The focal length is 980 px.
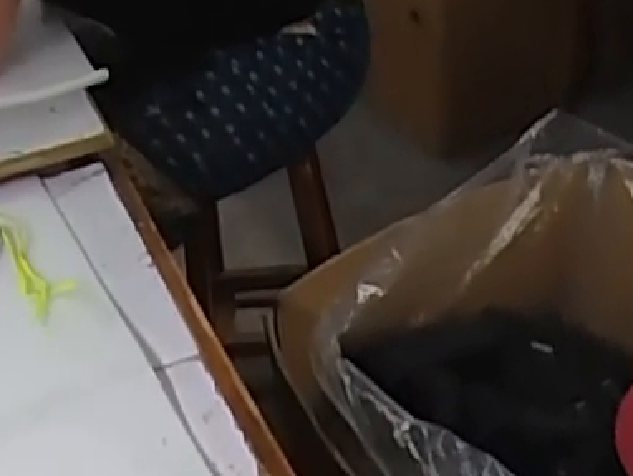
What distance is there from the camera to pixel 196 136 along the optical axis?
1223mm

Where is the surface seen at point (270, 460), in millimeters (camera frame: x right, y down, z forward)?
(-31, 151, 671)

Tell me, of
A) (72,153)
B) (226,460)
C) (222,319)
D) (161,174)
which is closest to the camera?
(226,460)

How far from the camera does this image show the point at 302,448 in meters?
1.583

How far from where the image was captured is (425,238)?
1.099 metres

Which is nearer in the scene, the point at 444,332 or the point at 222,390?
the point at 222,390

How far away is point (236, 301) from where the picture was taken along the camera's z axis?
72.83 inches

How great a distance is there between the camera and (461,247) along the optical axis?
1189 millimetres

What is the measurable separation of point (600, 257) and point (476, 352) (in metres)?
0.204

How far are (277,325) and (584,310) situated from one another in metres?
0.409

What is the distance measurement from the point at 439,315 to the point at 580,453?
229 millimetres

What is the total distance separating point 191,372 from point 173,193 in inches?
19.21

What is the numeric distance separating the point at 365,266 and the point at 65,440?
18.86 inches

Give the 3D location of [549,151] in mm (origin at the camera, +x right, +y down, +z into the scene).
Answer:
(286, -107, 1233)

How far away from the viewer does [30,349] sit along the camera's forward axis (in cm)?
79.5

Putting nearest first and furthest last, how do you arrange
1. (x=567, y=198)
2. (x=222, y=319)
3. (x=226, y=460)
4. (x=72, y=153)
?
(x=226, y=460), (x=72, y=153), (x=567, y=198), (x=222, y=319)

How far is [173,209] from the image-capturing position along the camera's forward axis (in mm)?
1228

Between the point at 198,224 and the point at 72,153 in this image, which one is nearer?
the point at 72,153

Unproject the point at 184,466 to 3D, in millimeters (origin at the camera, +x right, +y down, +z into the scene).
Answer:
(-90, 155, 667)

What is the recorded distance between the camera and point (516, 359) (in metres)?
1.203

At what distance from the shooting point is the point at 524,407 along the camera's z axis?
115.4cm

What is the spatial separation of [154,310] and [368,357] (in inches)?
14.59

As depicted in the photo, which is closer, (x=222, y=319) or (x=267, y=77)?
(x=267, y=77)
